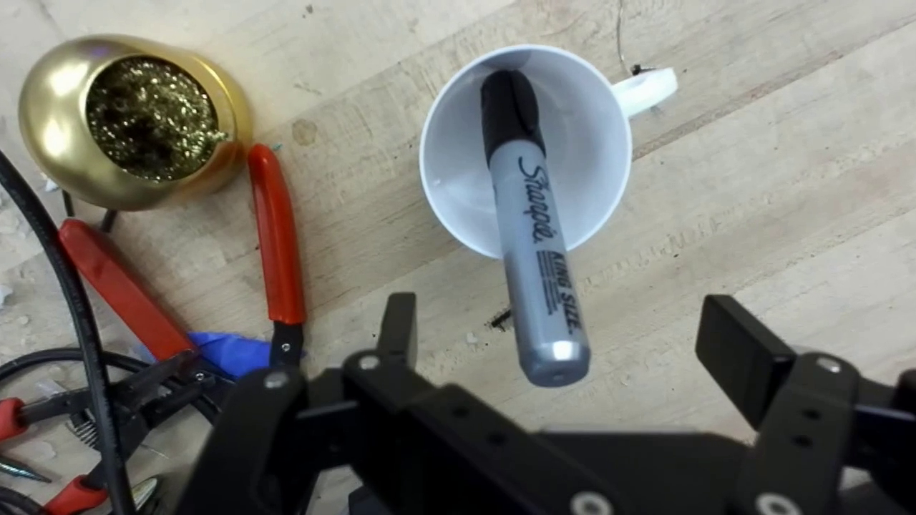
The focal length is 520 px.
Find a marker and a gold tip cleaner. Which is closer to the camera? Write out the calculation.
Marker: pixel (529, 215), depth ≈ 17.3 cm
Gold tip cleaner: pixel (151, 117), depth ≈ 19.5 cm
Compare the depths: 17.3 < 19.5
Closer: marker
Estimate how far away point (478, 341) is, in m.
0.285
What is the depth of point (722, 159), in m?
0.266
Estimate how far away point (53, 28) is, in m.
0.232
